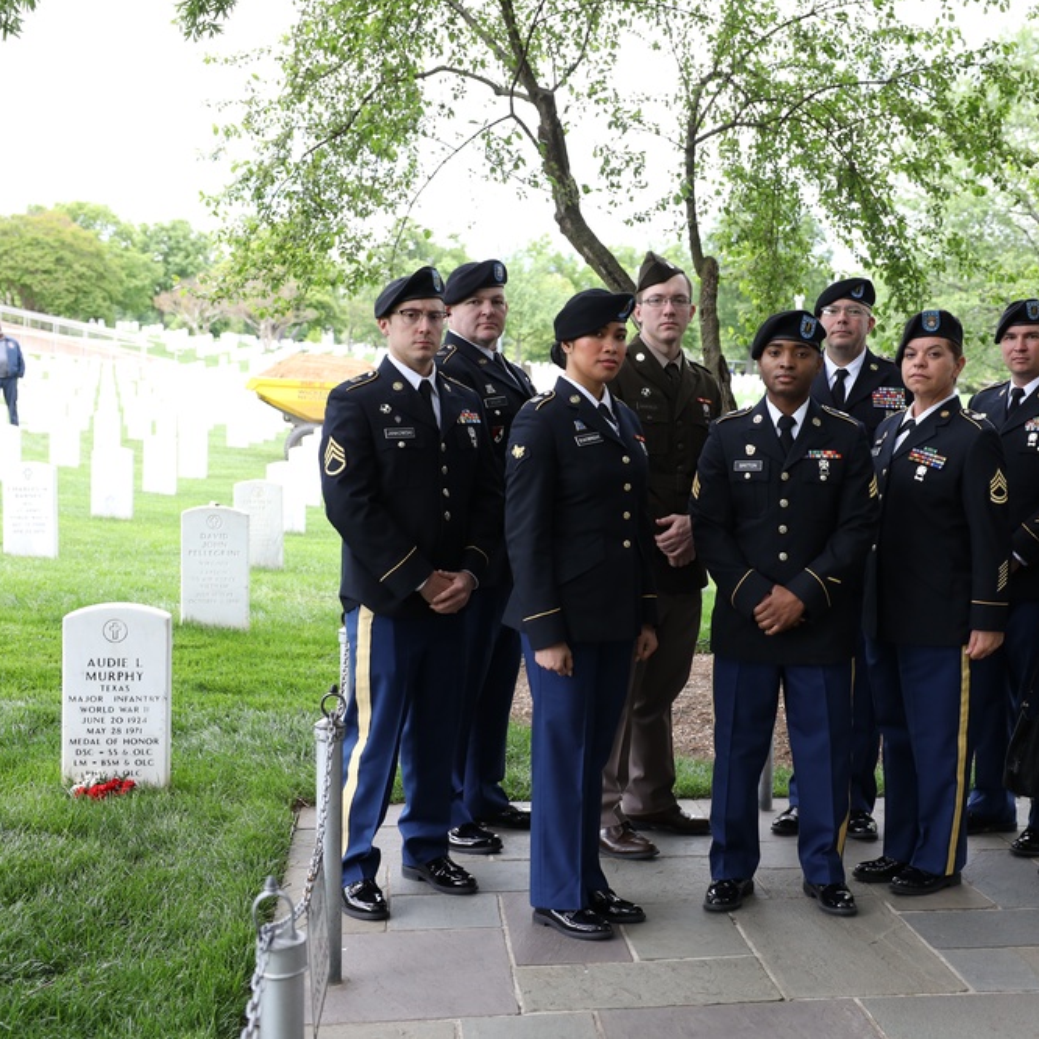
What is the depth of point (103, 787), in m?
5.680
